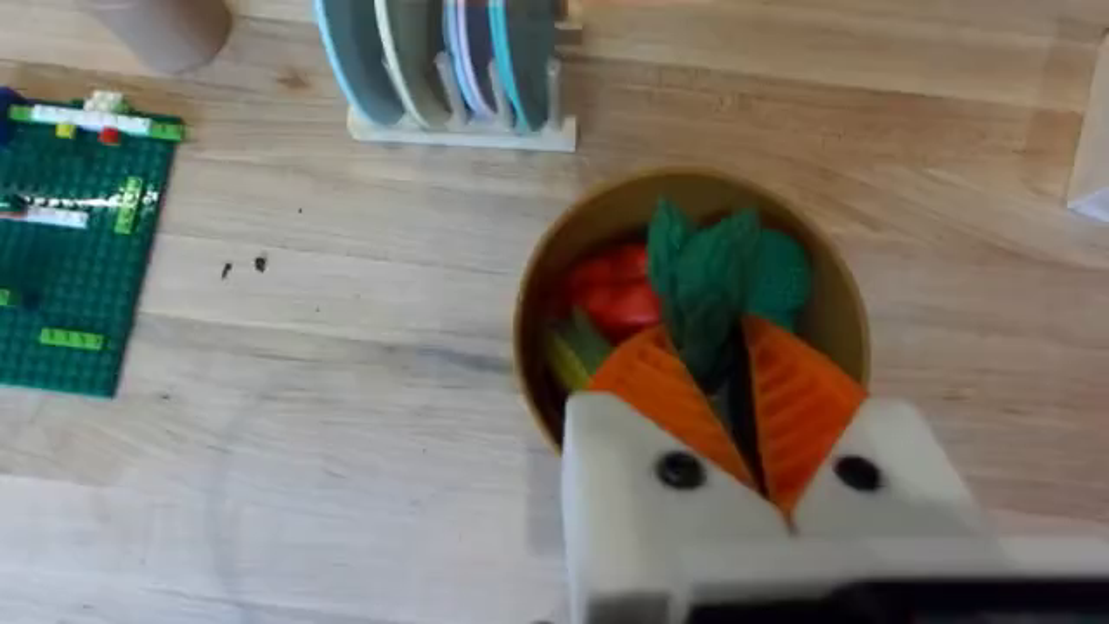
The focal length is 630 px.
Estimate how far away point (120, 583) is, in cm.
31.8
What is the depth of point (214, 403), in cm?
33.9
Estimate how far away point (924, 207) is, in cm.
36.5
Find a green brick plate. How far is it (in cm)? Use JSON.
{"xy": [78, 234], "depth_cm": 35.5}
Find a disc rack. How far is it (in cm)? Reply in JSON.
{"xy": [468, 136], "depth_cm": 37.0}
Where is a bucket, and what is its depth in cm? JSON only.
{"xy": [534, 330], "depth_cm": 27.2}
